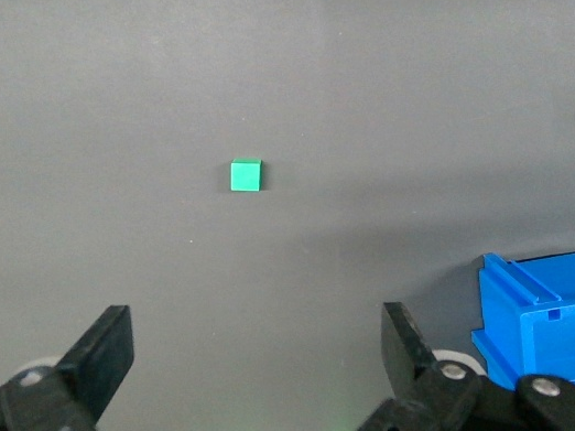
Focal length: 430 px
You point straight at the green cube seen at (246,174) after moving 4.1 cm left and 2.3 cm up.
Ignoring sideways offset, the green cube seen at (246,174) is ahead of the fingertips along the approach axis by 39.2 cm.
